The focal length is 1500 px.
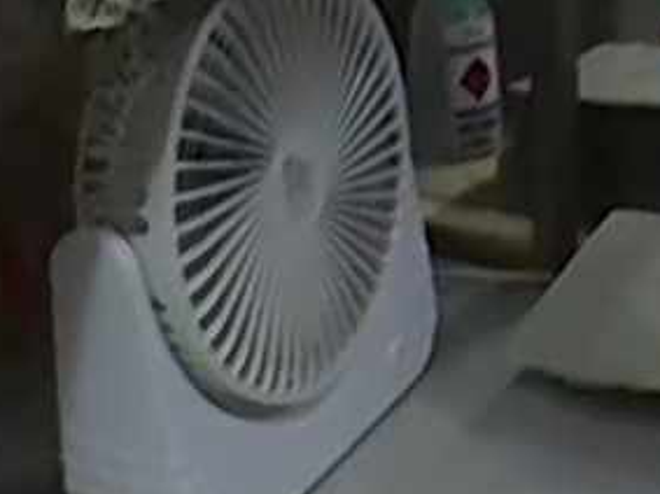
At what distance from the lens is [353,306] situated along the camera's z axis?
60.0 cm

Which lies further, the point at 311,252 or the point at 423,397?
the point at 423,397

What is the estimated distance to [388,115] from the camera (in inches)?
24.92

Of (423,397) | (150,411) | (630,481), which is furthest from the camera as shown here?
(423,397)

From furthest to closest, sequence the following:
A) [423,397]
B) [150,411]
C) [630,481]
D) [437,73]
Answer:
[437,73], [423,397], [630,481], [150,411]

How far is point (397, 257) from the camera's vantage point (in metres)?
0.638

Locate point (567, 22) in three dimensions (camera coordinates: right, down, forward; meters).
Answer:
(0.109, -0.103, 0.685)

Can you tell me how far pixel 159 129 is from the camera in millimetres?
496

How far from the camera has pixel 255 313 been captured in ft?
1.796

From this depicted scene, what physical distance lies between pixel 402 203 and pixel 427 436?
4.02 inches

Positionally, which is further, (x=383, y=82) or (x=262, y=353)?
(x=383, y=82)

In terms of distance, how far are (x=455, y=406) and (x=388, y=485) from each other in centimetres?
5.0

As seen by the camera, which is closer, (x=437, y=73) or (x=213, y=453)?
(x=213, y=453)

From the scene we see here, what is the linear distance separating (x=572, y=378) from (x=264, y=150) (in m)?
0.177

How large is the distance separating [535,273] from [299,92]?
0.817 ft

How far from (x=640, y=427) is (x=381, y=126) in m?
0.166

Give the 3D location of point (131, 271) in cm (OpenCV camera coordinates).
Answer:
(-6.6, 0.8, 50.3)

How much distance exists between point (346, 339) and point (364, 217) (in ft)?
0.179

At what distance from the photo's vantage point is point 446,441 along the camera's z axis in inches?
25.30

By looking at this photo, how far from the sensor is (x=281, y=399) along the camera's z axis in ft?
1.856

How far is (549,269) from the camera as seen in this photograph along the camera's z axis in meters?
0.762

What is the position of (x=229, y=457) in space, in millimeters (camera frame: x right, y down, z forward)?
(-37, 77, 550)

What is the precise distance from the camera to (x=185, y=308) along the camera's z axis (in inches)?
20.11
